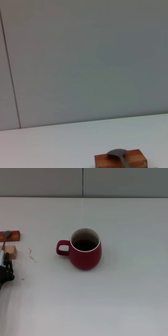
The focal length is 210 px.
the spoon at <118, 154> vs the point at <9, 38> nearer camera = The spoon at <118, 154>
farther one between the point at <49, 74> and the point at <138, 151> = The point at <49, 74>
real distance the point at <49, 74> to the spoon at <118, 154> = 9.3 inches
